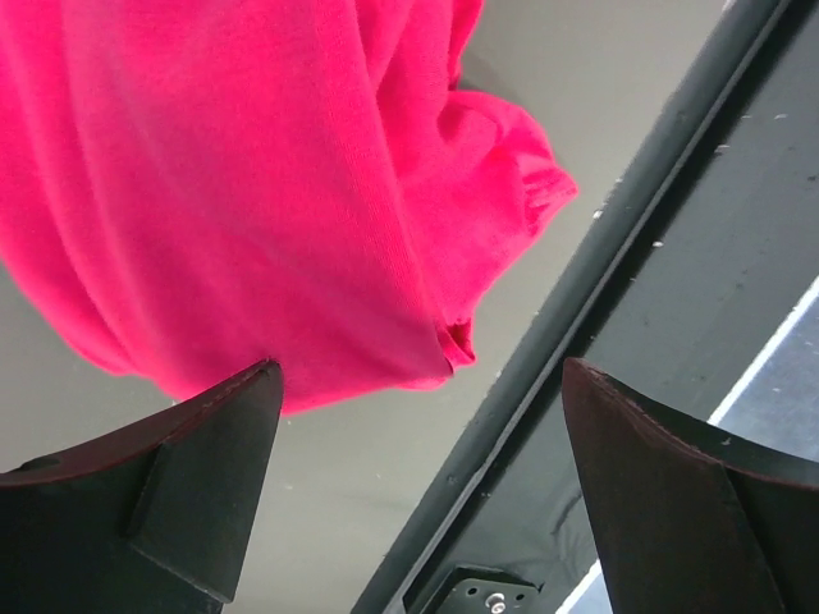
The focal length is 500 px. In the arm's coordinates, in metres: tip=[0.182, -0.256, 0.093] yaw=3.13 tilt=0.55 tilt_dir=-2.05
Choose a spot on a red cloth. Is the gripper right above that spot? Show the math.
Red cloth: pixel (243, 182)
Going straight down, the gripper lands at: (418, 370)
Error right in the image ≈ -0.044 m
Error up in the image ≈ 0.056 m
Image right, in the arm's axes = (cos(yaw), sin(yaw)) = (cos(3.13), sin(3.13)) = (-1.000, 0.012)
Image up, in the arm's axes = (-sin(yaw), cos(yaw)) = (-0.012, -1.000)
Move = error right · image right + error up · image up = -0.044 · (-1.000, 0.012) + 0.056 · (-0.012, -1.000) = (0.043, -0.057) m
Target = tip + move = (0.182, -0.256) + (0.043, -0.057) = (0.225, -0.313) m
Length of the move = √(0.043² + (-0.057)²) = 0.071 m
Lined up (within 0.02 m)? 0.071 ≥ 0.02, so no
